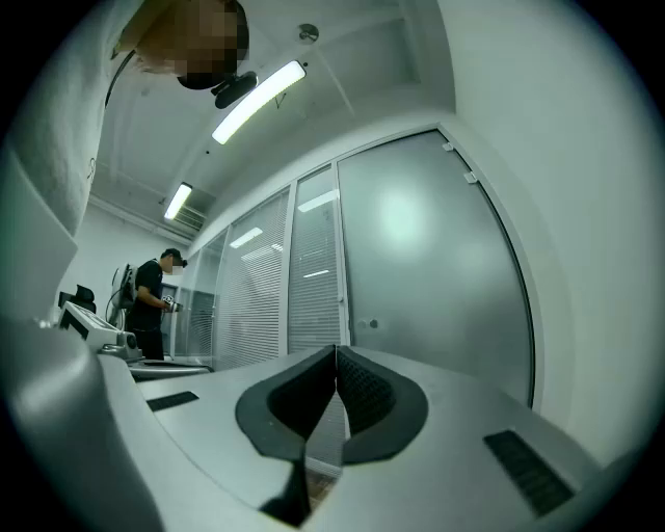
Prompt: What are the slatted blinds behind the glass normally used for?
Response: They are used to block light and give privacy.

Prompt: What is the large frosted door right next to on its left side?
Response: Glass panels with blinds

Prompt: Camera-to-pixel (x=370, y=255) range?
Response: 81.1cm

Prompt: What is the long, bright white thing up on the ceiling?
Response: It is a ceiling light.

Prompt: Which is farther away in this picture, pixel (x=301, y=282) or the small round fitting at (x=363, y=323)?
Response: pixel (x=301, y=282)

Prompt: What is the depth value of pixel (x=354, y=268)?
Response: 83.1cm

Prompt: Does pixel (x=238, y=254) lie farther from the camera than pixel (x=360, y=215)?
Response: yes

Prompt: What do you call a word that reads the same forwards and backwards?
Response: A palindrome

